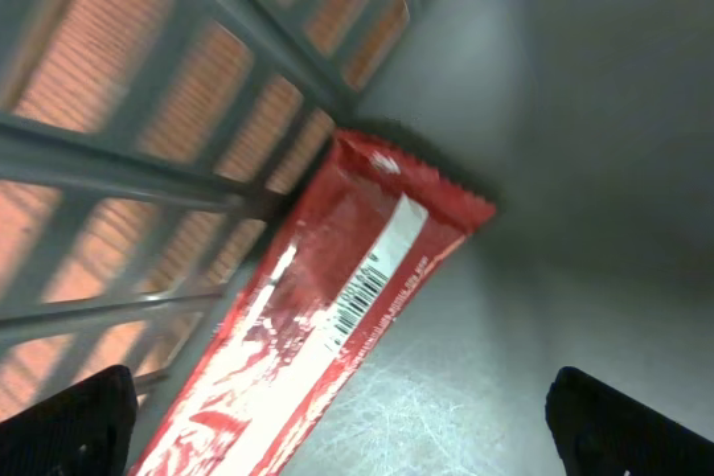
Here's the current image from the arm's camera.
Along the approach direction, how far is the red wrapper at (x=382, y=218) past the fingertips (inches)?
About 1.8 in, forward only.

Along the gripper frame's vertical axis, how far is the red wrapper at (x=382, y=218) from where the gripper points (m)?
The gripper should go 0.022 m up.

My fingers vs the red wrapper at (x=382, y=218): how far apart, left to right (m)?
It comes to 0.013 m right.

